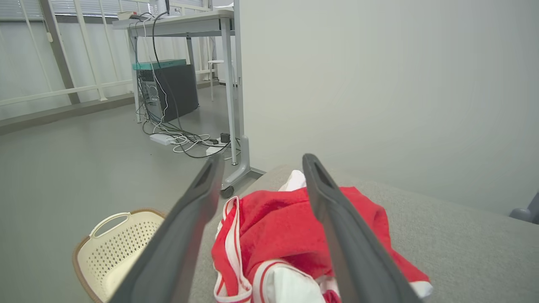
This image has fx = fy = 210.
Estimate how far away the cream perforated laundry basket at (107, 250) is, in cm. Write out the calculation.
Physical size ≈ 25.7 cm
Opposite edges: (83, 287), (135, 210)
Apparent size = sqrt((135 - 83)^2 + (287 - 210)^2) = 93 px
Distance from the camera = focal length * physical size / apparent size = 210 * 25.7 / 93 = 58.0 cm
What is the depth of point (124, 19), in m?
1.360
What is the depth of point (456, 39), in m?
0.481
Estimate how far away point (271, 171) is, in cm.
52.6
